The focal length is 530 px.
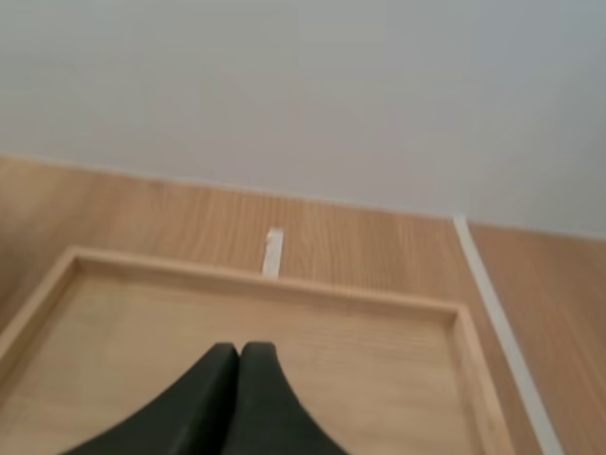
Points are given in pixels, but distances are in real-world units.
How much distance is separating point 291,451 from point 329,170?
1.331 ft

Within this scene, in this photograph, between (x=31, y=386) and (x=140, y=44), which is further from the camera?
(x=140, y=44)

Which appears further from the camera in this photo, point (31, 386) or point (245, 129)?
point (245, 129)

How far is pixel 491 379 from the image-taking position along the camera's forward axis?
1.058 feet

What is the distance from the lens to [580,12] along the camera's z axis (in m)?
0.386

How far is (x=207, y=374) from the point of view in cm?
9.6

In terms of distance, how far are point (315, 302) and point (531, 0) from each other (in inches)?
10.69

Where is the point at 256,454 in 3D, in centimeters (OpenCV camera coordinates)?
(-0.6, 2.9, 6.8)

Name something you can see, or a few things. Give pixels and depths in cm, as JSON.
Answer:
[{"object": "tray", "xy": [124, 342], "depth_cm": 29.6}]

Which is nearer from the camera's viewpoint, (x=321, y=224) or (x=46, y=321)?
(x=46, y=321)

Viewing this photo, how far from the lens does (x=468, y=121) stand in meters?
0.435

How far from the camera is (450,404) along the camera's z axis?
292 mm

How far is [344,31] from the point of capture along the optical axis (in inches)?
15.78

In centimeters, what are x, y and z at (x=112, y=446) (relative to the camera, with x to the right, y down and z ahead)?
(-2.4, 2.8, 6.7)

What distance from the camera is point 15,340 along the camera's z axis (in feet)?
0.880

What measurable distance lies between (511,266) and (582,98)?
147mm

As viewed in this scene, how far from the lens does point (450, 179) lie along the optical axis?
46.6 cm

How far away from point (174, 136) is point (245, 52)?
0.322 feet
